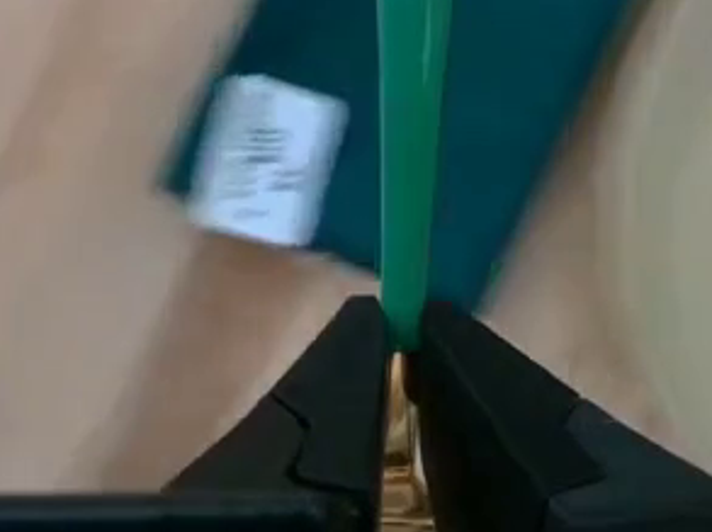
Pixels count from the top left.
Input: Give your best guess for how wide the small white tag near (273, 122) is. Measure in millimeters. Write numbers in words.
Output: Forty-one millimetres
